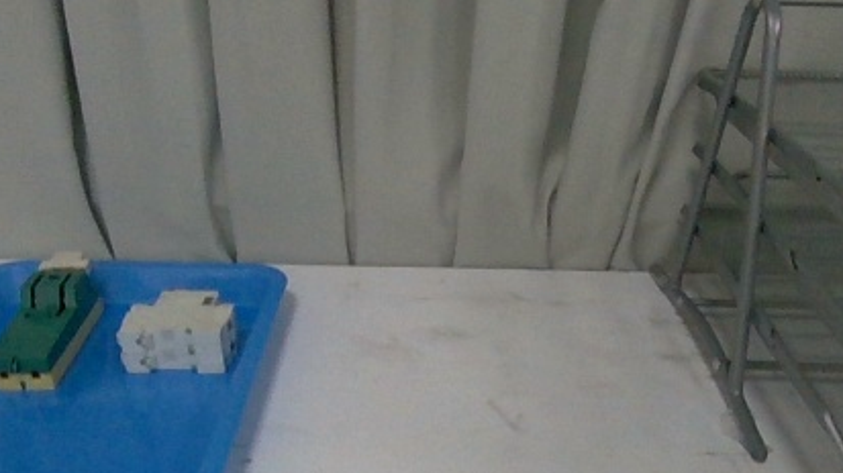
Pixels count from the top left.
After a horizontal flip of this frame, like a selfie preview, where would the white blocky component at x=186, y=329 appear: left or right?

Right.

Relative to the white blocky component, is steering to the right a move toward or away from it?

Away from.

